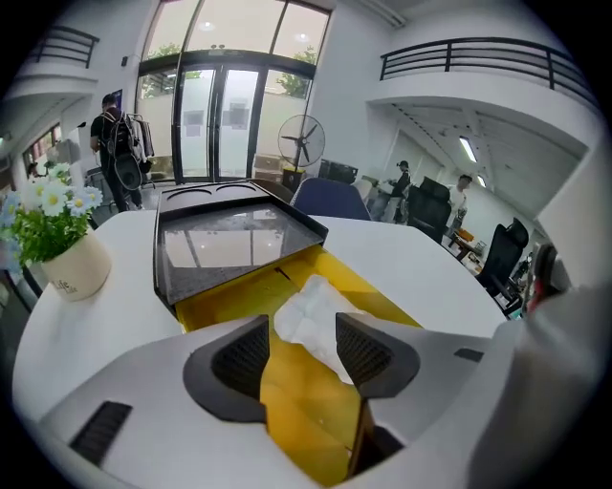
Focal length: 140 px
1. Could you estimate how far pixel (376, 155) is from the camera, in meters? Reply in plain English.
Seen from the camera, pixel (376, 155) lies at a depth of 2.96 m.
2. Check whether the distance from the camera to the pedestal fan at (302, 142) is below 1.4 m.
no
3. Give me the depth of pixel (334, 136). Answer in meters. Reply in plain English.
Pixel (334, 136) has a depth from the camera of 2.52 m.
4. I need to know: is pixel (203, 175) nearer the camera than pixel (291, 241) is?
no
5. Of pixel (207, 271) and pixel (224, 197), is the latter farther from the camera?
yes
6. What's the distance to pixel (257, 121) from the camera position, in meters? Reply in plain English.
The camera is separated from pixel (257, 121) by 2.17 m.
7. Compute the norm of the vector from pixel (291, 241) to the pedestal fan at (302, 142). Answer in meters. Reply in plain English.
The segment joining pixel (291, 241) and the pedestal fan at (302, 142) has a length of 2.21 m.
